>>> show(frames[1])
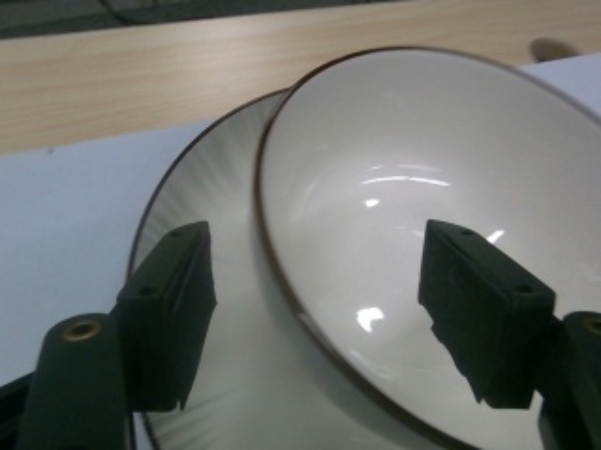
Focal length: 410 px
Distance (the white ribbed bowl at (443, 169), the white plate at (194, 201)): 8.9cm
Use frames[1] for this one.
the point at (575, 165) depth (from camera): 13.0cm
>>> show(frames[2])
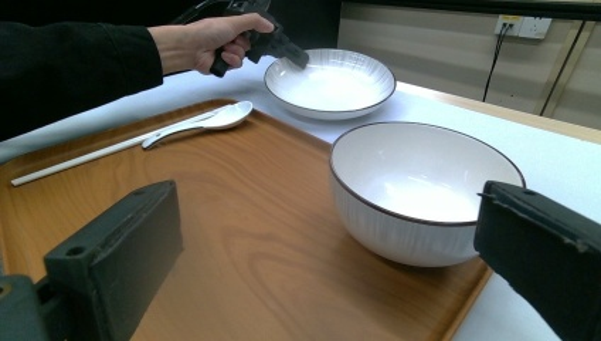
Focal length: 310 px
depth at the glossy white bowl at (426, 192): 24.3cm
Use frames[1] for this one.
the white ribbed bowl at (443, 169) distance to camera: 14.6cm
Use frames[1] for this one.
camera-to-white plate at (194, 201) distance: 14.3cm
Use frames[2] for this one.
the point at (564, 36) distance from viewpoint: 117.5cm
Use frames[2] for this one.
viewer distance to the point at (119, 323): 6.2cm
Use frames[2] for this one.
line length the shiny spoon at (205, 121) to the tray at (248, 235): 19.1cm
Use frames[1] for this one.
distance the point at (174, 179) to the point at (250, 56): 14.7cm
